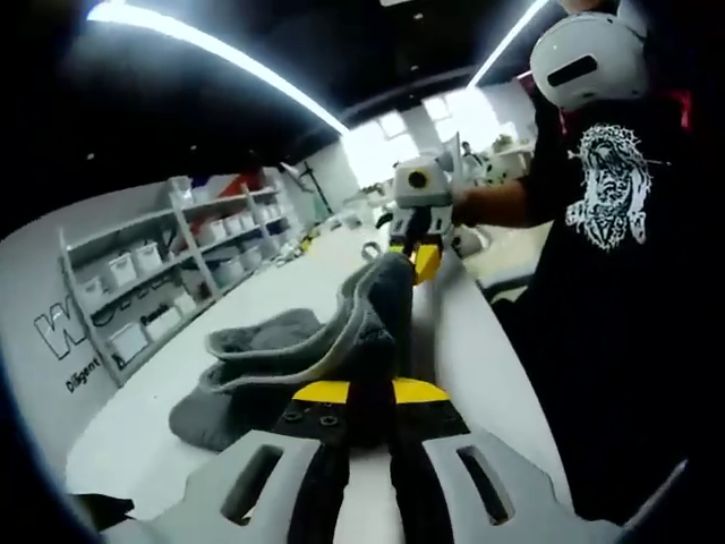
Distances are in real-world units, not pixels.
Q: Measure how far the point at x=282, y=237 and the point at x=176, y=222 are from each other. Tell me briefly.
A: Around 2.24 meters, point to point.
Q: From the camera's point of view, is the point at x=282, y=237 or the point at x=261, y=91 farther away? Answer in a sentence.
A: The point at x=282, y=237 is farther.
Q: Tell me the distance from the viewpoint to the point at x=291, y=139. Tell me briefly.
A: Around 4.55 meters.
